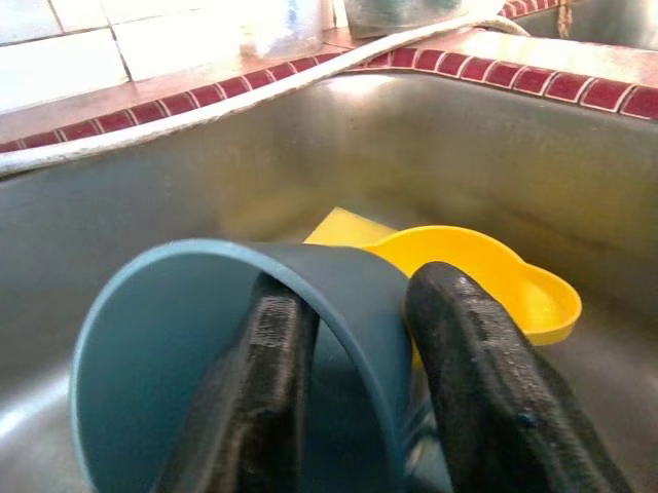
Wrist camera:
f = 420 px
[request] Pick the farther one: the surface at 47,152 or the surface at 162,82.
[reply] The surface at 162,82
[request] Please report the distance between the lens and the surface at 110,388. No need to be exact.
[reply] 10 centimeters
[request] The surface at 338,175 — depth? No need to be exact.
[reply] 34 centimeters
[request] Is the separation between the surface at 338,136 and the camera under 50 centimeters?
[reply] Yes
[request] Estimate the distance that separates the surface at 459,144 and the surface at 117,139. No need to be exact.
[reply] 22 centimeters
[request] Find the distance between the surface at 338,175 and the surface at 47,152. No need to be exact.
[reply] 20 centimeters
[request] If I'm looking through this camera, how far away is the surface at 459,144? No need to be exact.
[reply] 29 centimeters
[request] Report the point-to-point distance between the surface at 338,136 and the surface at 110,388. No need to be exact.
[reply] 25 centimeters
